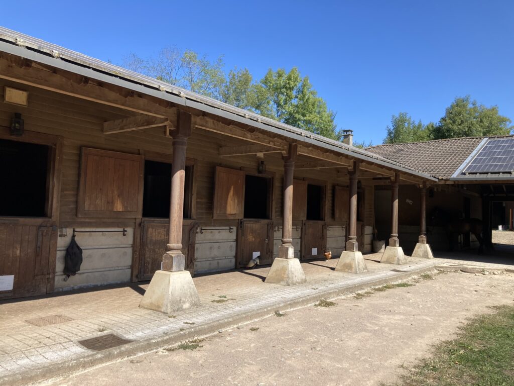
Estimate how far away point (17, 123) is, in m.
5.465
